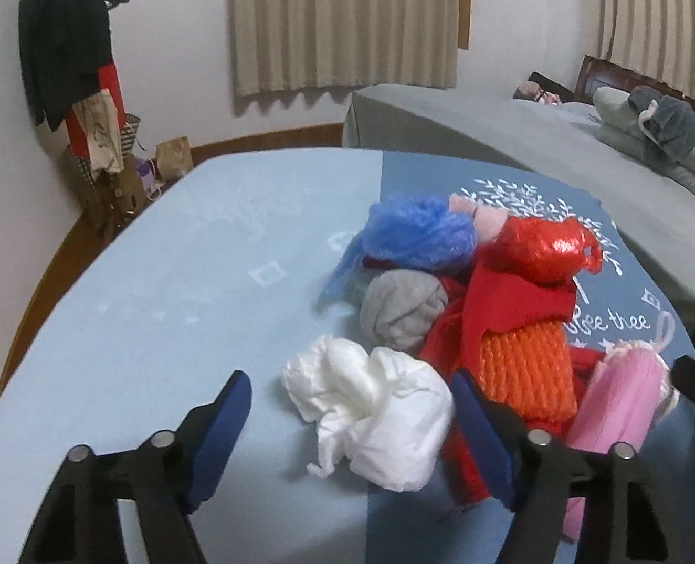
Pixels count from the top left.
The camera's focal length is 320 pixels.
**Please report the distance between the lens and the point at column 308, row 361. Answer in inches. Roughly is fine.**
Looks like 5 in.

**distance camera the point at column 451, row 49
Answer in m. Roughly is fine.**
It's 1.77 m away.

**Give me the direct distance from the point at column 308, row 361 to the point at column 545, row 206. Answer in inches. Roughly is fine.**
It comes to 14 in.

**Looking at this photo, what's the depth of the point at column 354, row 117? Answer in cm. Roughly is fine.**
Approximately 151 cm.

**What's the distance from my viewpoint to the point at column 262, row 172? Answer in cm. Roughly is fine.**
Maybe 38 cm.

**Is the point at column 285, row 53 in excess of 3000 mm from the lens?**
Nope.

